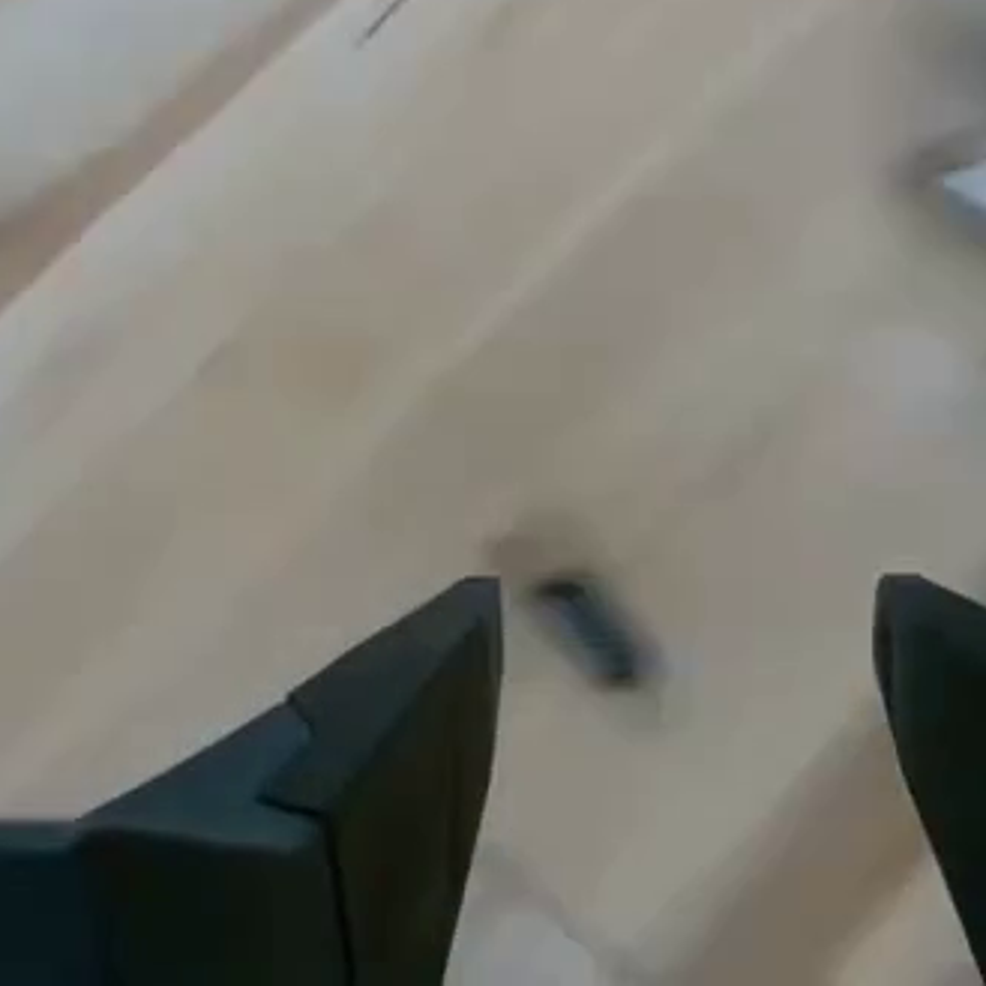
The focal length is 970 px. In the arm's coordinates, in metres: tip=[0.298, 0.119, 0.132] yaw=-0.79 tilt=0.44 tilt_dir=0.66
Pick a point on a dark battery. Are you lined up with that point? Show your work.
Dark battery: pixel (585, 627)
Where the gripper would land: (627, 579)
Offset right in the image ≈ -0.011 m
Offset up in the image ≈ -0.012 m
Image right, in the arm's axes = (cos(yaw), sin(yaw)) = (cos(-0.79), sin(-0.79)) = (0.704, -0.710)
Image up, in the arm's axes = (-sin(yaw), cos(yaw)) = (0.710, 0.704)
Move = offset right × image right + offset up × image up = -0.011 × (0.704, -0.710) + (-0.012) × (0.710, 0.704) = (-0.016, -0.001) m
New position = tip + move = (0.298, 0.119) + (-0.016, -0.001) = (0.282, 0.118) m
Distance to move = √((-0.016)² + (-0.001)²) = 0.016 m
Lined up (within 0.02 m)? 0.016 < 0.02, so yes
